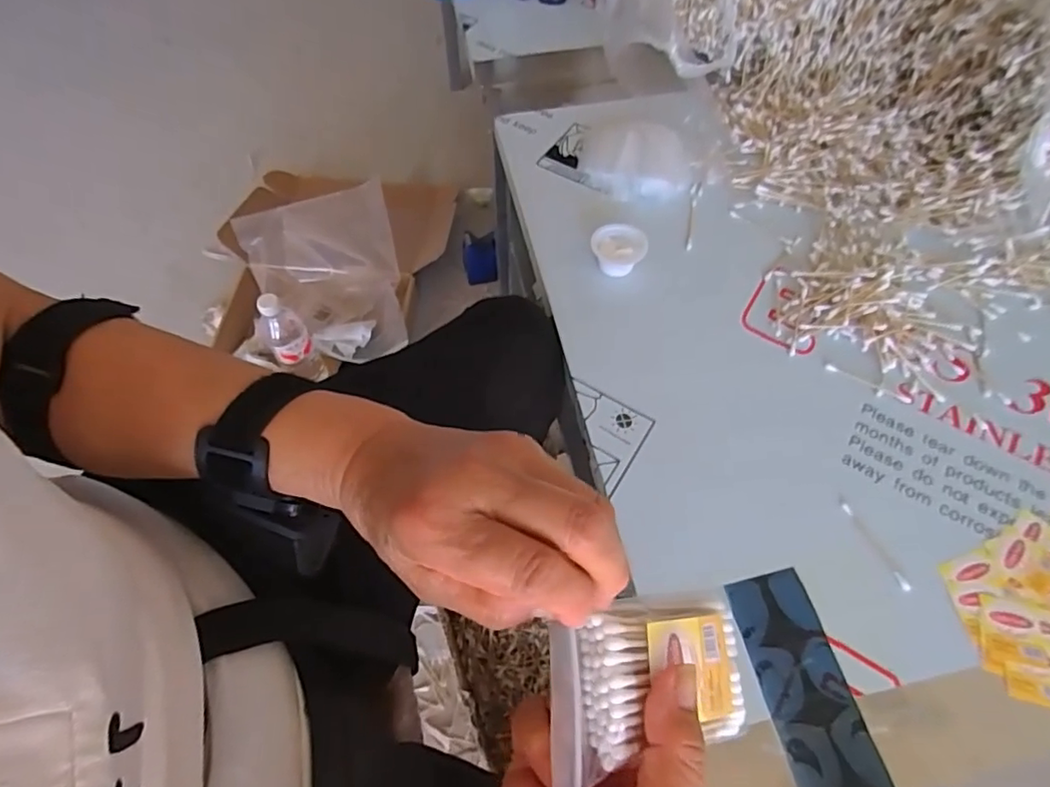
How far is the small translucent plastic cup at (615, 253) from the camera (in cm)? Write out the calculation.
Opposite edges: (590, 247), (648, 247)
True size ≈ 5.8 cm
Apparent size = 648 − 590 = 58 px
Focal length ≈ 560 px
Depth = focal length × true size / apparent size = 560 × 5.8 / 58 = 56.0 cm
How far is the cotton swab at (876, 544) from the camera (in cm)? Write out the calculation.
Opposite edges: (839, 498), (911, 591)
True size ≈ 9.1 cm
Apparent size = √((911 − 839)² + (591 − 498)²) = 118 px
Depth = focal length × true size / apparent size = 560 × 9.1 / 118 = 43.2 cm
